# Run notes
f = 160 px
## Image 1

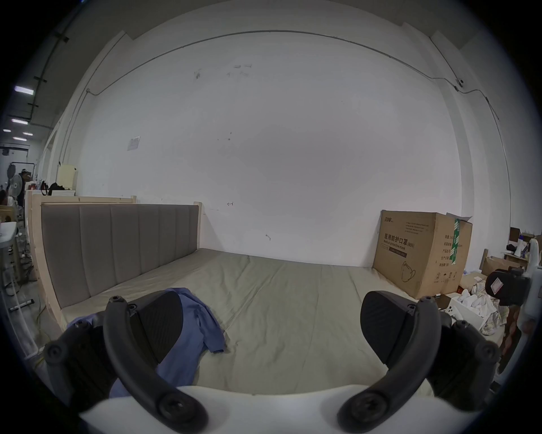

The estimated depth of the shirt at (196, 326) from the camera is 15 inches.
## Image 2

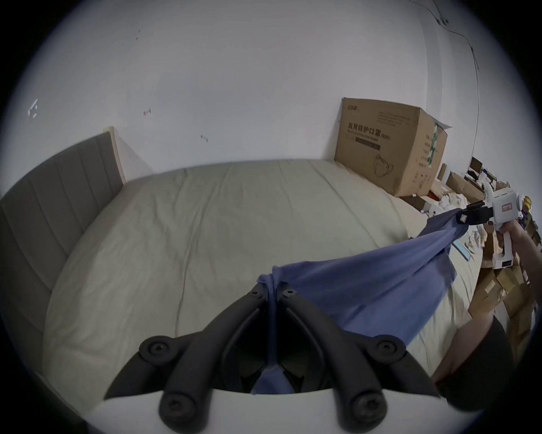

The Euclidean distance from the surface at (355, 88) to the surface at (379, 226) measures 43 inches.
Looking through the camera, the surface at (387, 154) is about 27 inches away.
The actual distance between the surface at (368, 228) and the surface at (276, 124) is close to 32 inches.
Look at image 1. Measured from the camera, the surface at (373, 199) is 46 inches away.
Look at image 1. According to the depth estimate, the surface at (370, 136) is 45 inches from the camera.
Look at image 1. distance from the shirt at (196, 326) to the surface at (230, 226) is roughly 37 inches
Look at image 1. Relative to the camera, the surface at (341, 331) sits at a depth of 17 inches.
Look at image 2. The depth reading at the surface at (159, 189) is 25 inches.
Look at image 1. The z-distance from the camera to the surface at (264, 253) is 50 inches.
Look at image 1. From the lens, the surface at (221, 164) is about 50 inches away.
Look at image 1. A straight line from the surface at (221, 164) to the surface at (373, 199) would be 52 inches long.
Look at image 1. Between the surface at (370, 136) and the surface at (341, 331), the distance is 58 inches.
